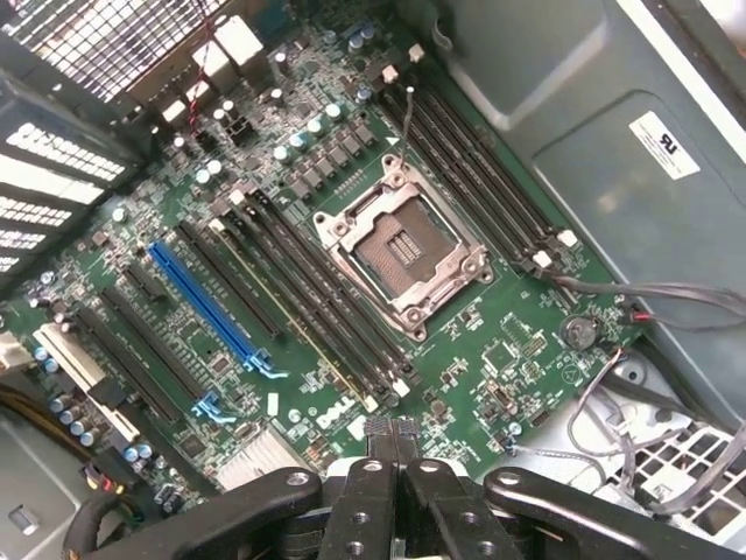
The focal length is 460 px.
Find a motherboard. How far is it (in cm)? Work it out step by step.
Pixel: (350, 270)
Endpoints: (140, 475), (504, 146)
Apparent size = sqrt((504 - 140)**2 + (475 - 146)**2) = 491 px
True size ~ 30.7 cm
Depth = focal length * true size / apparent size = 460 * 30.7 / 491 = 28.8 cm
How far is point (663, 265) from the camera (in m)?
0.24
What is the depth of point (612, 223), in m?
0.26
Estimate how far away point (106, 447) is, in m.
0.28
